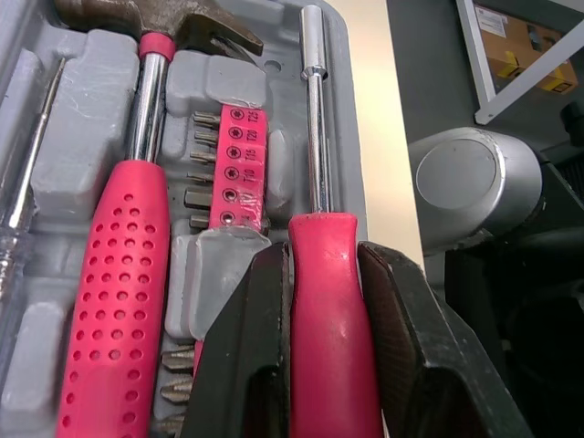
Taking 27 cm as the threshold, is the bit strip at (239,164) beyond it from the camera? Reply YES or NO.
NO.
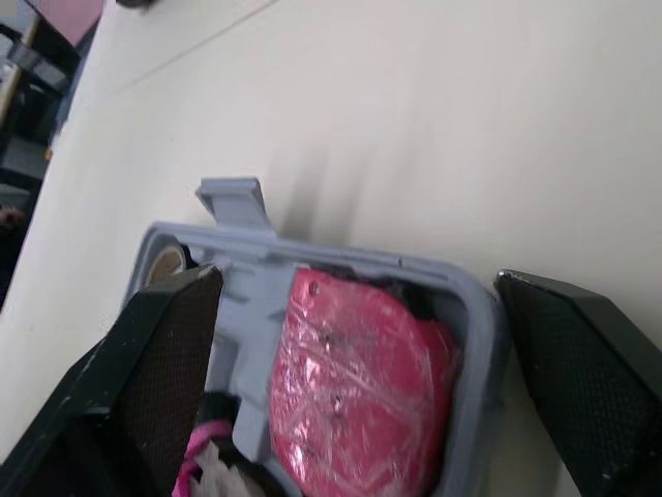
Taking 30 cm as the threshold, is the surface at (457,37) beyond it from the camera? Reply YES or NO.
NO.
